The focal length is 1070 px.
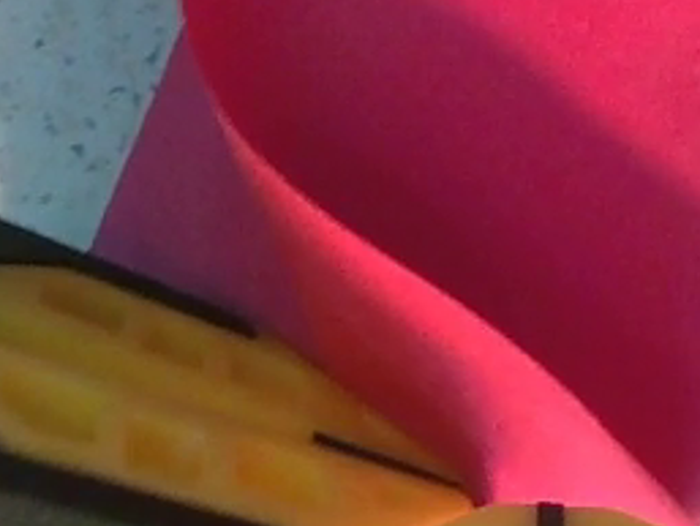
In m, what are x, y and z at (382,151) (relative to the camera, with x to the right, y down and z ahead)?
(0.004, -0.014, 0.135)

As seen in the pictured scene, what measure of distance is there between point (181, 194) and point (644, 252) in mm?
71

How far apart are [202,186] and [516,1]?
5.6 centimetres

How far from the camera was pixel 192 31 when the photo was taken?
0.495 feet

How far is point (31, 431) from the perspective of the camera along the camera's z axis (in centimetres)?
10.0

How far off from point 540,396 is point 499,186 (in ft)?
0.082

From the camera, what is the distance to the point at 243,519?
0.100 m

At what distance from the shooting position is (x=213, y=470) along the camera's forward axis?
0.109m

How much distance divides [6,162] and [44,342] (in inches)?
2.81

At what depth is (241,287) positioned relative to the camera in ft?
0.502

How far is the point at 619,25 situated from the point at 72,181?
9.4 centimetres

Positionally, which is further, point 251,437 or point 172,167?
point 172,167

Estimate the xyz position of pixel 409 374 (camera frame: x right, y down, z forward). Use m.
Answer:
(0.008, 0.014, 0.135)

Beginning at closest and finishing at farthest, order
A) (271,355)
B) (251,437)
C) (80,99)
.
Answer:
(251,437), (271,355), (80,99)

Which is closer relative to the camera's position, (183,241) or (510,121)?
(510,121)

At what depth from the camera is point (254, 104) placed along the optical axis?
14.7 centimetres

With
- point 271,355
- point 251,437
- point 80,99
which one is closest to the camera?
point 251,437

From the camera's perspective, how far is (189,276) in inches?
6.25

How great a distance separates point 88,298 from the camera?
0.436ft

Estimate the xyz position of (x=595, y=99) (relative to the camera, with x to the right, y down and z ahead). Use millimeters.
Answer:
(27, -18, 116)

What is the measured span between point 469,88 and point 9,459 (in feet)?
0.210

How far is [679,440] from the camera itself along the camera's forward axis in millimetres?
115
